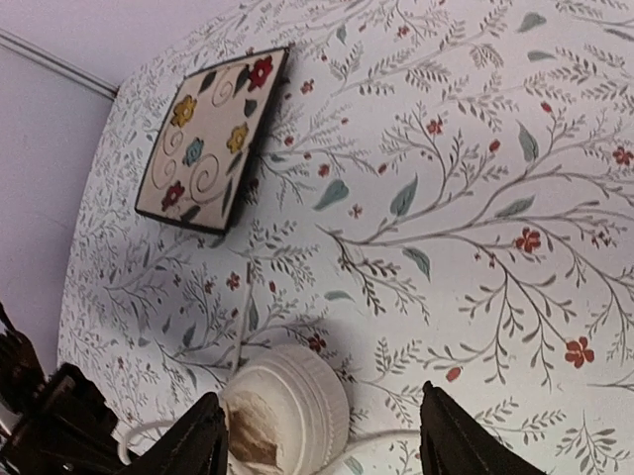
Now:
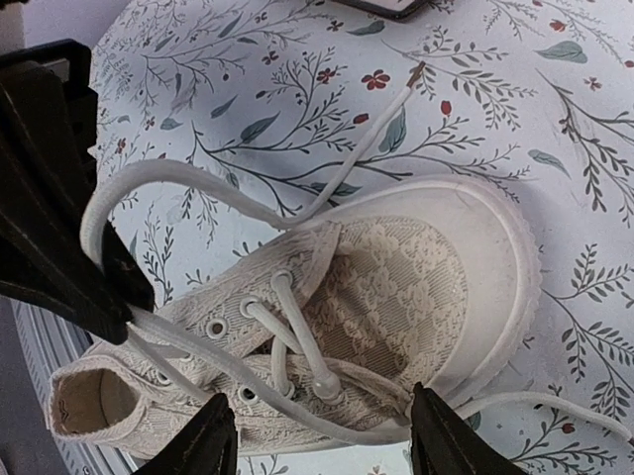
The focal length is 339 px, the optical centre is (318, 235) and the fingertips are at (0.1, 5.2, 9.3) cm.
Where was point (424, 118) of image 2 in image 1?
[263, 300]
